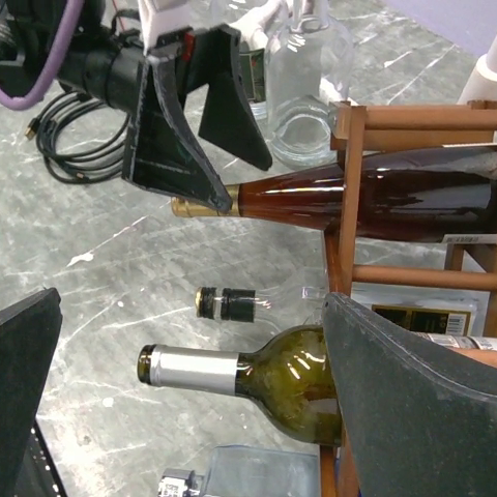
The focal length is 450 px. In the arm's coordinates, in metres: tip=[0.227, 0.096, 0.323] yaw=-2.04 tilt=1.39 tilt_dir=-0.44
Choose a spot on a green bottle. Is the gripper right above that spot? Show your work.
Green bottle: at (279, 377)
Spot straight below the gripper: (237, 400)
Offset right in the picture ≈ 0.028 m
Offset up in the picture ≈ 0.010 m
Picture right, in the arm's axes = (cos(yaw), sin(yaw)) = (cos(-2.04), sin(-2.04)) = (-0.452, -0.892)
Picture up, in the arm's axes = (-sin(yaw), cos(yaw)) = (0.892, -0.452)
Move = offset right × picture right + offset up × picture up = 0.028 × (-0.452, -0.892) + 0.010 × (0.892, -0.452) = (-0.004, -0.029) m
New position = tip + move = (0.227, 0.096) + (-0.004, -0.029) = (0.223, 0.067) m
Distance to move = √((-0.004)² + (-0.029)²) = 0.029 m
Lined up (within 0.02 m)? 0.029 ≥ 0.02, so no
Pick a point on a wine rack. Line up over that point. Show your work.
Wine rack: at (385, 128)
Spot straight below the gripper: (237, 400)
Offset right in the picture ≈ 0.108 m
Offset up in the picture ≈ 0.152 m
Picture right, in the arm's axes = (cos(yaw), sin(yaw)) = (cos(-2.04), sin(-2.04)) = (-0.452, -0.892)
Picture up, in the arm's axes = (-sin(yaw), cos(yaw)) = (0.892, -0.452)
Move = offset right × picture right + offset up × picture up = 0.108 × (-0.452, -0.892) + 0.152 × (0.892, -0.452) = (0.087, -0.165) m
New position = tip + move = (0.227, 0.096) + (0.087, -0.165) = (0.314, -0.069) m
Distance to move = √(0.087² + (-0.165)²) = 0.187 m
Lined up to begin with (within 0.02 m)? 0.187 ≥ 0.02, so no
